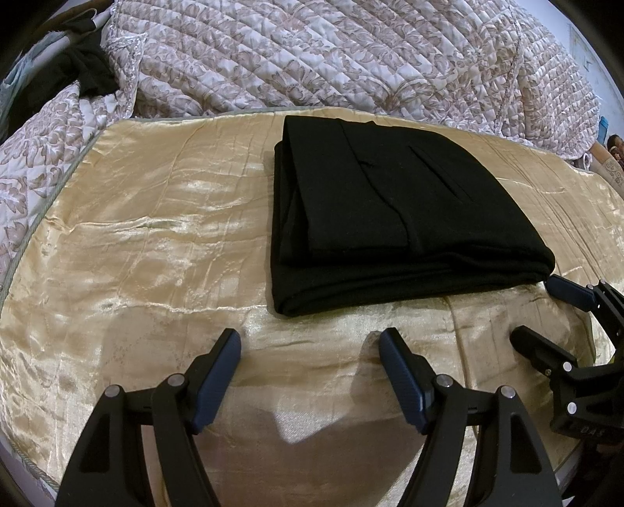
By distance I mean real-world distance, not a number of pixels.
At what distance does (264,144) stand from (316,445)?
0.28m

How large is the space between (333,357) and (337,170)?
0.11 meters

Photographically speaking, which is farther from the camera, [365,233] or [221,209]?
[221,209]

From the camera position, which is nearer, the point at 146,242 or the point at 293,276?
the point at 293,276

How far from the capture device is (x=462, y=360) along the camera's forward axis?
96 mm

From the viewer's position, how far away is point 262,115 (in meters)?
0.30

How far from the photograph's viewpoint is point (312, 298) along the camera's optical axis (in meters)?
0.12

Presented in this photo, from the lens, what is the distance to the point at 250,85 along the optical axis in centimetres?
29.3

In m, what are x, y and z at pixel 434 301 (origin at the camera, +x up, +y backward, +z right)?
(-0.020, -0.121, 0.071)

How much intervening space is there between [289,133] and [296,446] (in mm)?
211

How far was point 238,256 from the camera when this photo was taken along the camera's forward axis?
5.90 inches

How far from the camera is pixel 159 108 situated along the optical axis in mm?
286

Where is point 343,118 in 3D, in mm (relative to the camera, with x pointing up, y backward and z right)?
(205, -285, 49)

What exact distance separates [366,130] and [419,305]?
0.527 ft

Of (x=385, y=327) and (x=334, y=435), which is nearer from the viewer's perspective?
(x=334, y=435)

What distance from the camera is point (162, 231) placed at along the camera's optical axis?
0.529 ft

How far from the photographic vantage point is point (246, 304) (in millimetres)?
127
